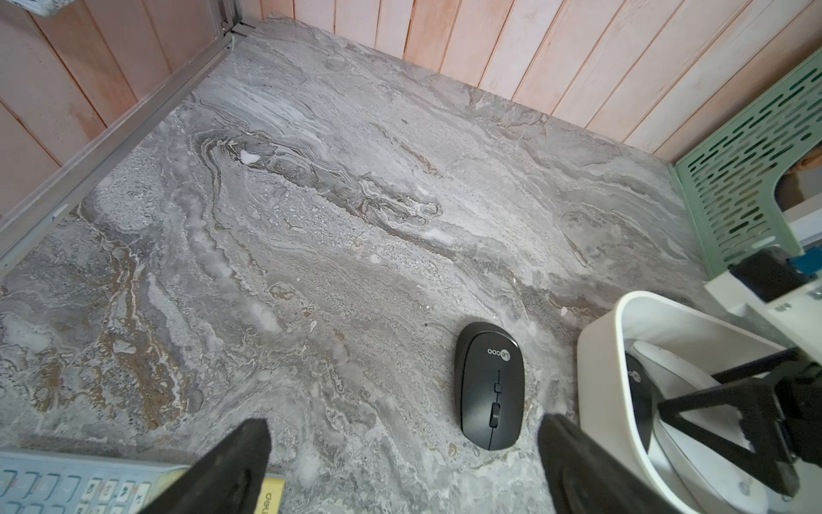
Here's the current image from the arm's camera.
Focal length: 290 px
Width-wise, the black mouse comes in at 58 mm.
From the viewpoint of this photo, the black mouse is 235 mm away.
